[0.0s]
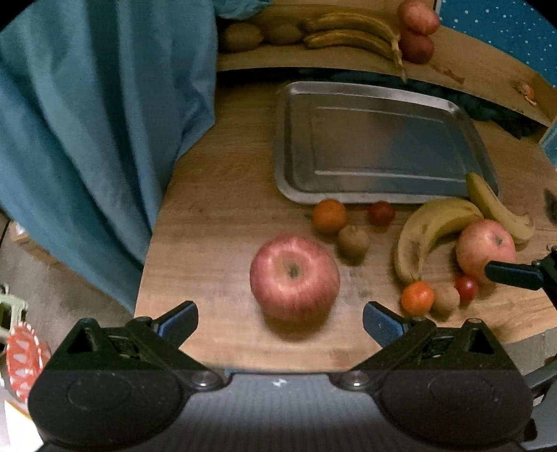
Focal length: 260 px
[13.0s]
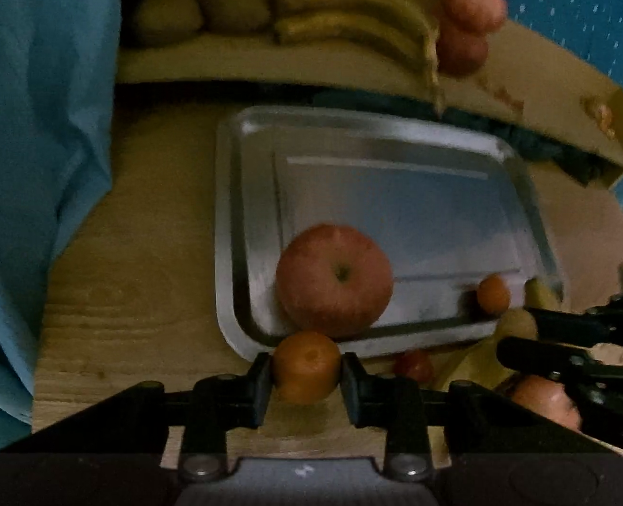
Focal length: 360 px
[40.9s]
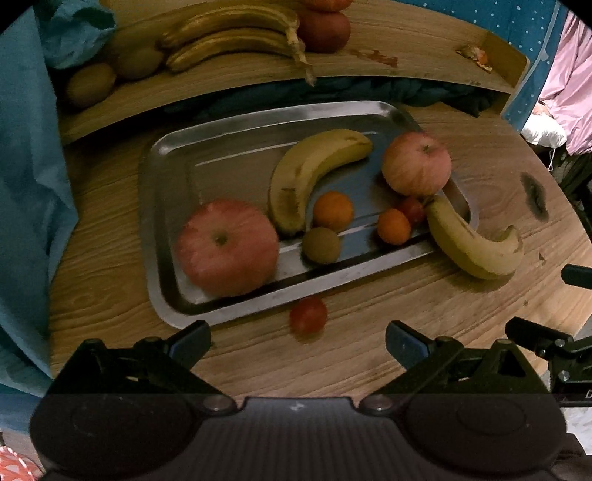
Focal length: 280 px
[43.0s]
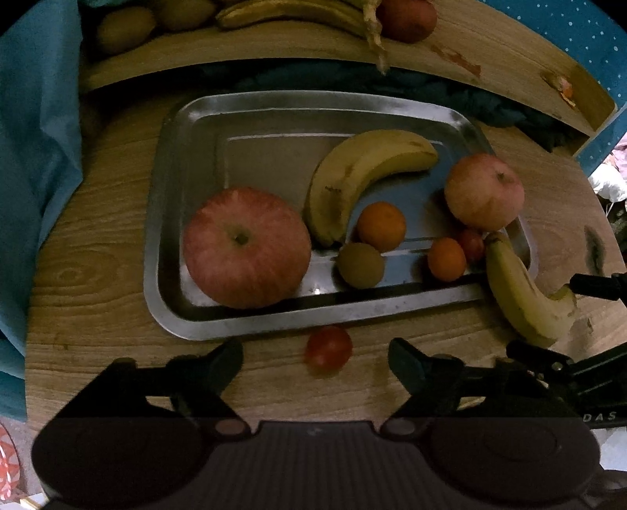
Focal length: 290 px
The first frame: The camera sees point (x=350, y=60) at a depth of 289 mm.
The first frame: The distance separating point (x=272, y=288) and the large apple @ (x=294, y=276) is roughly 17 mm.
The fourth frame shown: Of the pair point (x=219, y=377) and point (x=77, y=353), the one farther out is point (x=77, y=353).
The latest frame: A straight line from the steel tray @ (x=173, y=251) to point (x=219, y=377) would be 95 mm long.
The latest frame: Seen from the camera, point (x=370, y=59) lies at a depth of 195 mm.
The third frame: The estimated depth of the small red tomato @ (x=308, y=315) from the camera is 173 mm.
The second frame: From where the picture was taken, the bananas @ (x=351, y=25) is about 268 mm away.
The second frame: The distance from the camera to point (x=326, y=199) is 259 mm.
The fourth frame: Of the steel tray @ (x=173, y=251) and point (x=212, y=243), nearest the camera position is point (x=212, y=243).
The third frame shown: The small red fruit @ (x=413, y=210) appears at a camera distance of 211 mm.
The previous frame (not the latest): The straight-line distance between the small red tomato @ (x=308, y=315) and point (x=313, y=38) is 277 mm.
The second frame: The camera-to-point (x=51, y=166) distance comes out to 191 mm.
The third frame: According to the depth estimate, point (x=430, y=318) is 194 mm from the camera.
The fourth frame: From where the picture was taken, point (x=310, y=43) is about 186 mm away.
